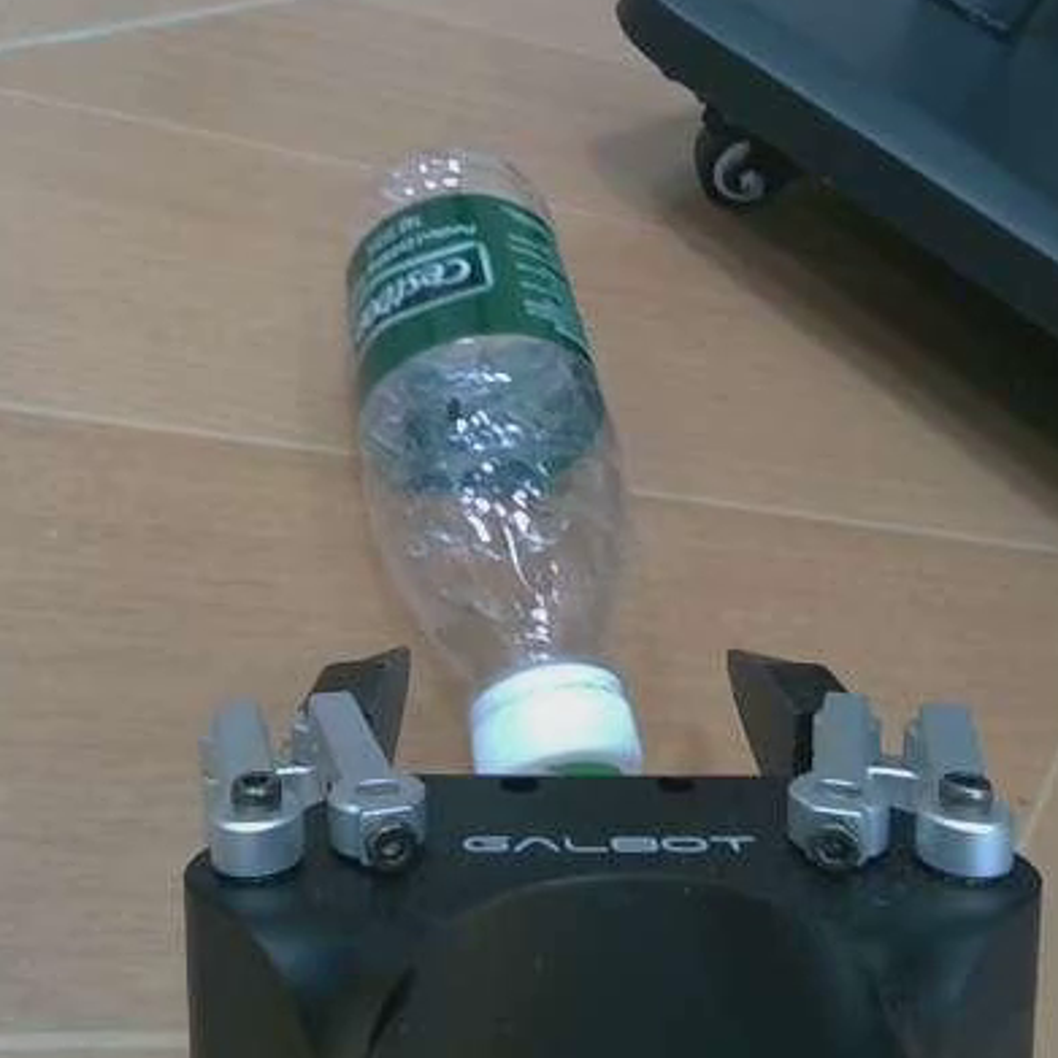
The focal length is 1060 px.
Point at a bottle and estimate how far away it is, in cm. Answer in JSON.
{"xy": [488, 445], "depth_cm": 22.7}
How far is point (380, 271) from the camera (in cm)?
26.2
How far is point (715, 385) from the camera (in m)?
0.350
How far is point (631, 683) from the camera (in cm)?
25.6
